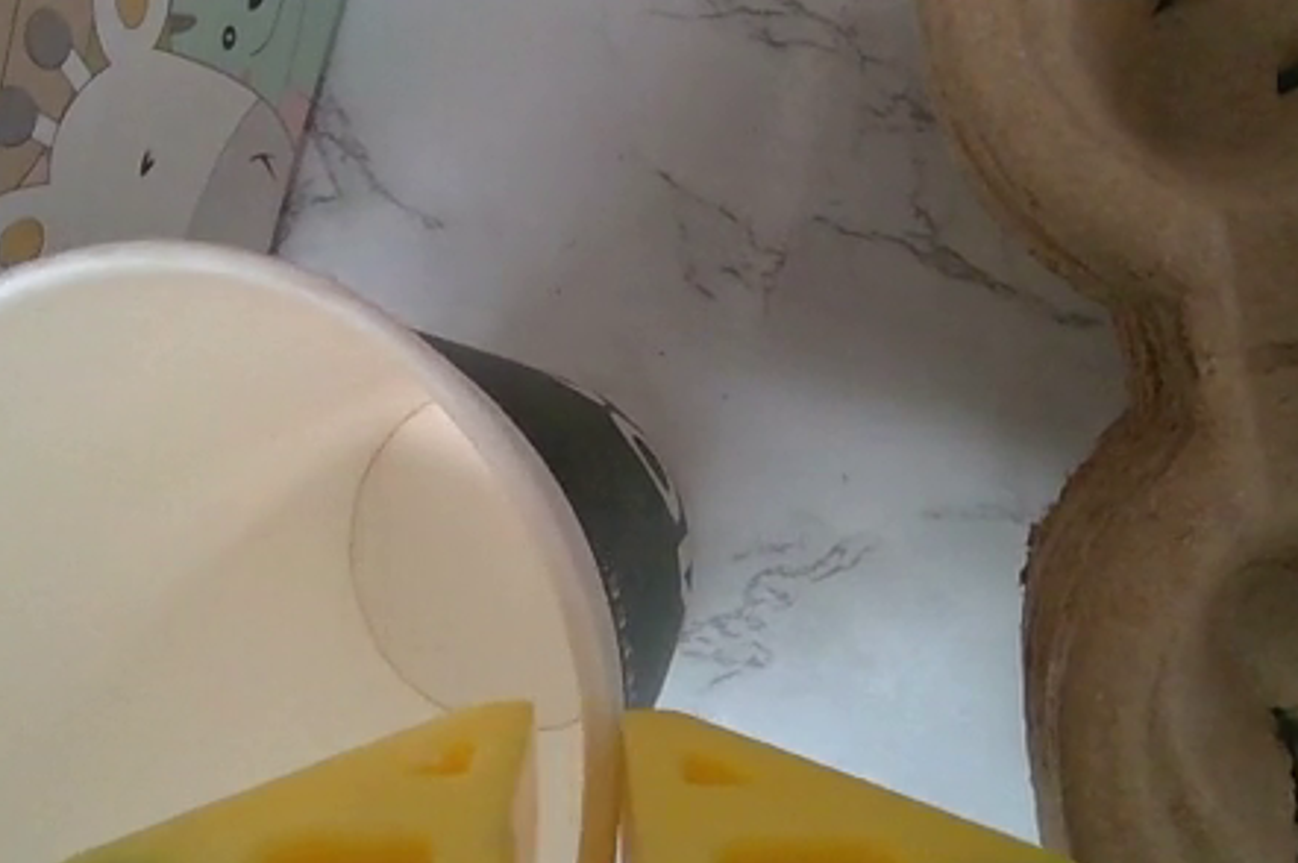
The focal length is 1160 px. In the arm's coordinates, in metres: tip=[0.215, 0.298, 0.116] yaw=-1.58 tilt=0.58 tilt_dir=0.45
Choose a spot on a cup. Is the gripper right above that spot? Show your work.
Cup: pixel (192, 603)
Where the gripper would land: (757, 565)
Error right in the image ≈ -0.070 m
Error up in the image ≈ 0.000 m
Image right, in the arm's axes = (cos(yaw), sin(yaw)) = (cos(-1.58), sin(-1.58)) = (-0.009, -1.000)
Image up, in the arm's axes = (-sin(yaw), cos(yaw)) = (1.000, -0.009)
Move = error right × image right + error up × image up = -0.070 × (-0.009, -1.000) + 0.000 × (1.000, -0.009) = (0.001, 0.070) m
New position = tip + move = (0.215, 0.298) + (0.001, 0.070) = (0.216, 0.368) m
Distance to move = √(0.001² + 0.070²) = 0.070 m
Lined up (within 0.02 m)? 0.070 ≥ 0.02, so no
